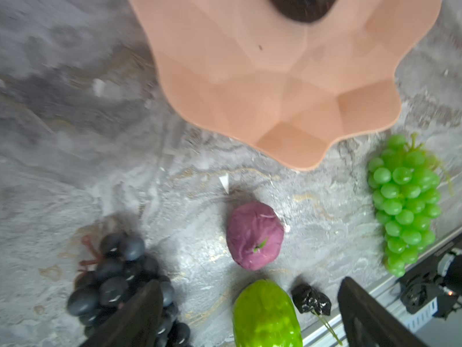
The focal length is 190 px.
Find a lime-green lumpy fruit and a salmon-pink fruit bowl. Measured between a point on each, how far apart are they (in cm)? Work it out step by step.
Lime-green lumpy fruit: pixel (265, 321), depth ~ 17.7 cm
Salmon-pink fruit bowl: pixel (277, 82), depth ~ 19.6 cm
Difference in the image plane ~ 21.2 cm
Depth difference = 19.6 - 17.7 = 1.9 cm
Straight-line distance = sqrt(difference in the image plane**2 + depth difference**2) = sqrt(21.2**2 + 1.9**2) = 21.3 cm
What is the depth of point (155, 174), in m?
0.184
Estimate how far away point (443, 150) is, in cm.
29.9
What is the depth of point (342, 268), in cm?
27.2
